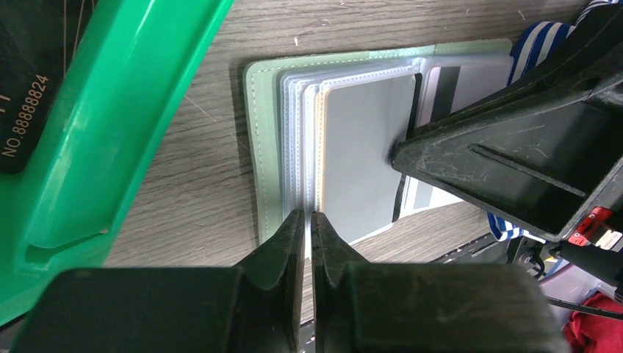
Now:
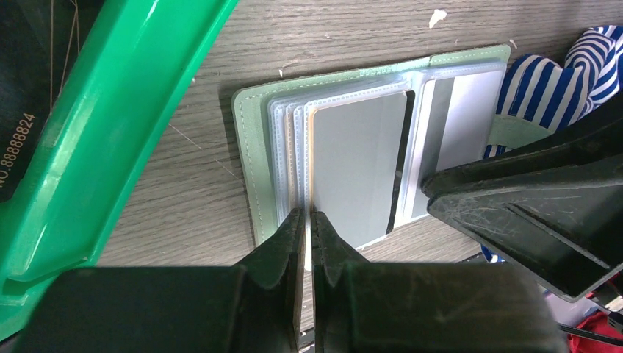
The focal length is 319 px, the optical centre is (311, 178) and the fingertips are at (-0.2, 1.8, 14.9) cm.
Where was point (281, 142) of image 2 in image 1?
[291, 122]
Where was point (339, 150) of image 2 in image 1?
[351, 132]
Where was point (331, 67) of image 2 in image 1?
[344, 41]
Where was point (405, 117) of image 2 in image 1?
[413, 100]
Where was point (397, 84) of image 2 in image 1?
[406, 67]
